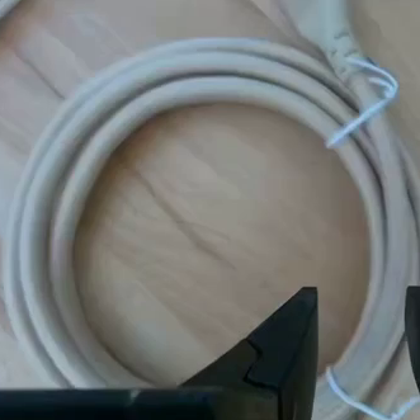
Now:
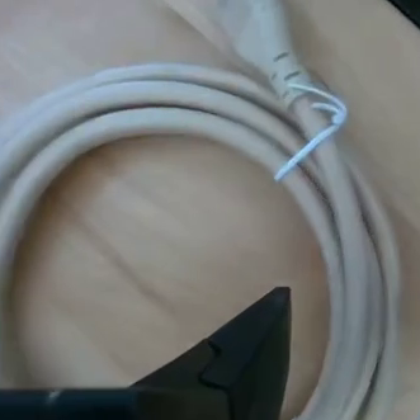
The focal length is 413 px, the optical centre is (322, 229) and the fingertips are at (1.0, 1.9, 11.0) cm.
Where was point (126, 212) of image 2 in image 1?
[186, 172]
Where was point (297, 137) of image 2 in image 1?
[349, 108]
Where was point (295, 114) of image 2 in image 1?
[350, 88]
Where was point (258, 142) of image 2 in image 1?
[313, 112]
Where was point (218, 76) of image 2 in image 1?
[280, 50]
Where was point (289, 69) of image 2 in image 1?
[349, 46]
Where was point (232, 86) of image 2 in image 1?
[292, 60]
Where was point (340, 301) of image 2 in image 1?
[380, 268]
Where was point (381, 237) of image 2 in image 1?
out of view
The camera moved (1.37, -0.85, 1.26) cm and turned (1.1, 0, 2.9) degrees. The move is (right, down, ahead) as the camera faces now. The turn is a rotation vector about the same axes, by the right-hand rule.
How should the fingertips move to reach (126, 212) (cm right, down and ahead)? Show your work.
Match in image 1: (186, 172)
Lens distortion: small
Corrected for the turn = (186, 172) rotated by (-1.1, 0, -2.9) degrees = (184, 187)
Disparity in x = 184 - 126 = 58 px
Pixels from centre = 184 - 322 = -138 px
Depth = (focal length × move right - pixels from centre × move ahead) / disparity = (413 × 1.37 - (-138) × 1.26) / 58 = (565.81 - (-173.88)) / 58 = 739.69 / 58 = 12.8 cm
Right of the camera = (x - centre x) × depth / focal length = (126 - 322) × 12.8 / 413 = -6.1 cm
Down from the camera = (y - centre y) × depth / focal length = (212 - 229) × 12.8 / 413 = -0.5 cm
From the fingertips = (right, down, depth) - fingertips = (-6.1, -0.5, 12.8) - (1.0, 1.9, 11.0) = (-7.1, -2.4, 1.8) cm
If I closed now, would that point be between the fingertips? no
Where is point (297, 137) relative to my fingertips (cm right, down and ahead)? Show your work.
Match in image 1: (349, 108)
Lens distortion: small
Corrected for the turn = (349, 108) rotated by (-1.1, 0, -2.9) degrees = (343, 115)
Disparity in x = 343 - 297 = 46 px
Pixels from centre = 343 - 322 = 21 px
Depth = (focal length × move right - pixels from centre × move ahead) / disparity = (413 × 1.37 - 21 × 1.26) / 46 = (565.81 - 26.46) / 46 = 539.35 / 46 = 11.7 cm
Right of the camera = (x - centre x) × depth / focal length = (297 - 322) × 11.7 / 413 = -0.7 cm
Down from the camera = (y - centre y) × depth / focal length = (137 - 229) × 11.7 / 413 = -2.6 cm
From the fingertips = (right, down, depth) - fingertips = (-0.7, -2.6, 11.7) - (1.0, 1.9, 11.0) = (-1.7, -4.5, 0.7) cm
If I closed now, would that point be between the fingertips? no
